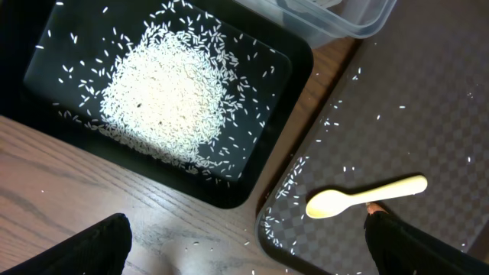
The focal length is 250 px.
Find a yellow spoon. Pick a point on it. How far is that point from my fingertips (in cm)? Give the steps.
Where the fingertips would meet: pixel (243, 225), depth ≈ 9.5 cm
Yellow spoon: pixel (328, 203), depth ≈ 29.9 cm
Ahead = object depth − fingertip depth = 29.9 − 9.5 = 20.4 cm
Right of the fingertips ≈ 10.1 cm
Down from the fingertips ≈ 4.6 cm
Straight-line distance = √(ahead² + right² + down²) = √(20.4² + 10.1² + 4.6²) = 23.2 cm
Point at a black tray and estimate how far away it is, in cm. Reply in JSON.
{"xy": [26, 15], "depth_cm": 22.9}
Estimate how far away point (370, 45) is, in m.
0.285
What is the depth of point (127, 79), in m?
0.261
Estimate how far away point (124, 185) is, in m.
0.278
